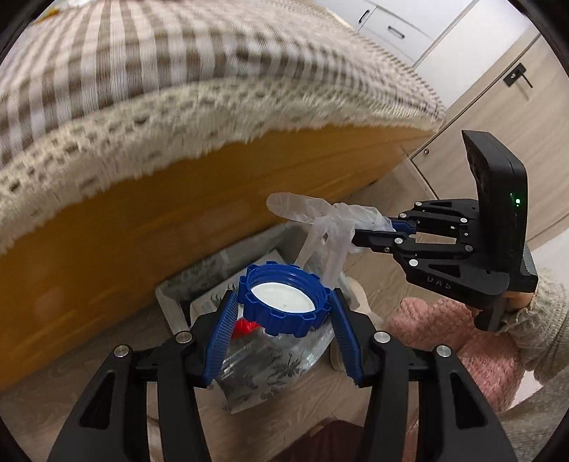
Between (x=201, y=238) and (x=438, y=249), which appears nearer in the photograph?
(x=438, y=249)

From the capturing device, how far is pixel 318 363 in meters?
0.461

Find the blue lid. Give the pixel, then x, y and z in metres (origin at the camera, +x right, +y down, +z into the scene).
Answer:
(282,299), at (-0.001, 0.040, 0.126)

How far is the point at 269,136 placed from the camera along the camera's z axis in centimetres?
13.2

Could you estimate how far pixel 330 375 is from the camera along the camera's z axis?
459 mm

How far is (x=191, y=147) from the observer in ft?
0.306

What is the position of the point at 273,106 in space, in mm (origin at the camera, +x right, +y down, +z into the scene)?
(-6, -69, 110)

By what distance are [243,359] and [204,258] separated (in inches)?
7.20

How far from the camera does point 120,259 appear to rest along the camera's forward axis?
13.4 cm

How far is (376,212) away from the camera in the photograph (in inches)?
7.43

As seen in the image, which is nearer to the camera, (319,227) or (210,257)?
(319,227)

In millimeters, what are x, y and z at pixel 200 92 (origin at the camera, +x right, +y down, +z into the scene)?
(-35, -60, 77)

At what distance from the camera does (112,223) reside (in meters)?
0.098

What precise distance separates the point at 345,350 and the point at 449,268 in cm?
10.7

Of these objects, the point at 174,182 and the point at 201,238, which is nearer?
the point at 174,182

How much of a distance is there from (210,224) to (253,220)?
80 millimetres

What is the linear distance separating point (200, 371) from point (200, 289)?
0.318 meters

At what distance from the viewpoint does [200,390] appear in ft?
1.117
